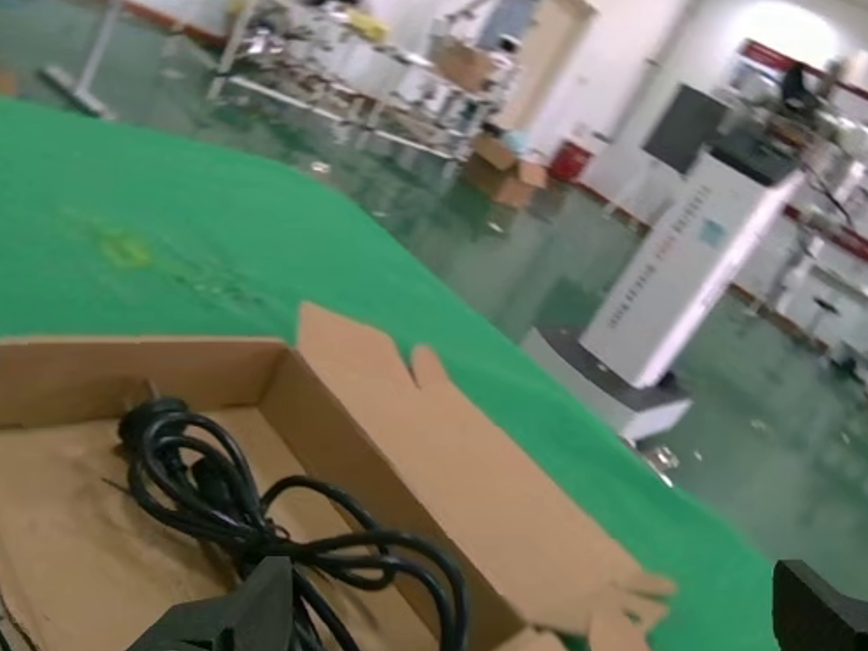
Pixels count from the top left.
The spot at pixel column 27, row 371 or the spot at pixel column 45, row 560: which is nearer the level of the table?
It's the spot at pixel column 45, row 560.

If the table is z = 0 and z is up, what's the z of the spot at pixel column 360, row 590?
Its height is 0 millimetres.

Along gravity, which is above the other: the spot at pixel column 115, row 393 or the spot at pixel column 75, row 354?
The spot at pixel column 75, row 354 is higher.

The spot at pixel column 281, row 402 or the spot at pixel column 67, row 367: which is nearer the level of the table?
The spot at pixel column 281, row 402 is lower.

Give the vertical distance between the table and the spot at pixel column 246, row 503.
Its height is 30 millimetres.

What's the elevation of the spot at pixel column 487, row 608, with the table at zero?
It's 36 millimetres up.

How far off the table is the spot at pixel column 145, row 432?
It's 32 millimetres up.

